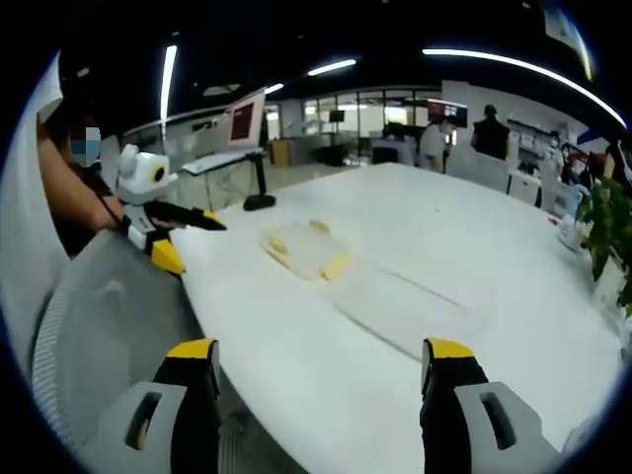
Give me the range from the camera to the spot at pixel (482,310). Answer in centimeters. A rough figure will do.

22

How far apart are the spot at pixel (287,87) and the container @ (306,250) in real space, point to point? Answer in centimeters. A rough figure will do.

644

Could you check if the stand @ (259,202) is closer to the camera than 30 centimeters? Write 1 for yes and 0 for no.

0

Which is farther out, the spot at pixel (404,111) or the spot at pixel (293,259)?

spot at pixel (404,111)

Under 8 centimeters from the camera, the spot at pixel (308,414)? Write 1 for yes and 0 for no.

0

